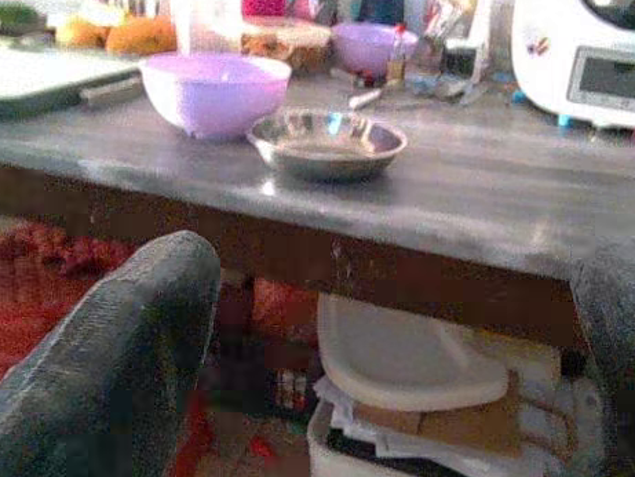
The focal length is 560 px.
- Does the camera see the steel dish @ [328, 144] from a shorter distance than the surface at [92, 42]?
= yep
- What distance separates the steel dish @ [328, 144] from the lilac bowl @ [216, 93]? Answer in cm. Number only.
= 10.8
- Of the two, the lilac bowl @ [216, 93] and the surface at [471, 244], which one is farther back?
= lilac bowl @ [216, 93]
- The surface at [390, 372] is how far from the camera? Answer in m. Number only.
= 0.883
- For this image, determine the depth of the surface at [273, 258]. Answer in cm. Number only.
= 46.7
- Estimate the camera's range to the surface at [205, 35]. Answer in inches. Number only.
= 27.9
